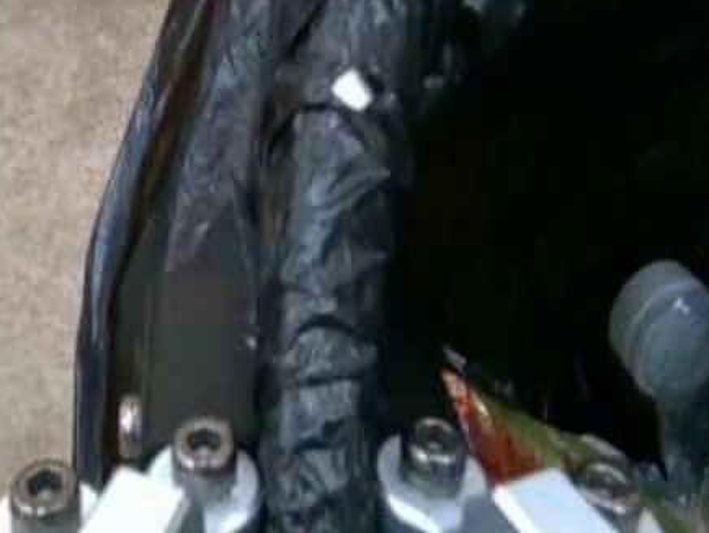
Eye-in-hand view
From the camera, how far is point <407, 26>, in centimetres? Reply in plain English. Seen from the camera, point <407, 26> lies at a depth of 11.8 cm.
Verify: point <358, 242> has smaller depth from the camera than point <652, 156>. Reply YES or NO. YES.
How far off is point <652, 156> from point <152, 434>, in centimetres? Reply in plain English. As the crow flies, point <152, 434> to point <652, 156> is 19.6 cm.
